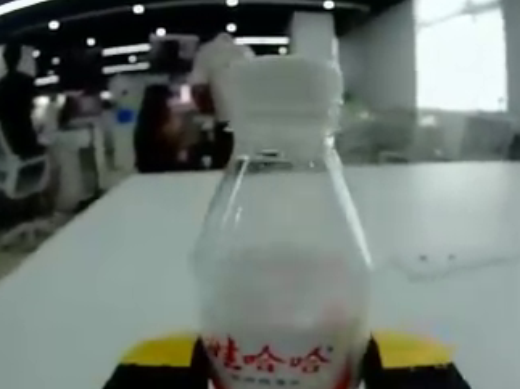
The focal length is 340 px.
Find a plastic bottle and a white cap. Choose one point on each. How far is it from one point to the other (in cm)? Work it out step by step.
Plastic bottle: pixel (280, 254), depth ≈ 8.6 cm
White cap: pixel (266, 87), depth ≈ 8.9 cm
Offset in the image plane ≈ 4.4 cm
Depth offset = 8.9 - 8.6 = 0.3 cm
Distance = √(offset in the image plane² + depth offset²) = √(4.4² + 0.3²) = 4.4 cm
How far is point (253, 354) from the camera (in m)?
0.084
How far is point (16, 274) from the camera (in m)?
0.299
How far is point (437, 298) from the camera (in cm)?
27.2
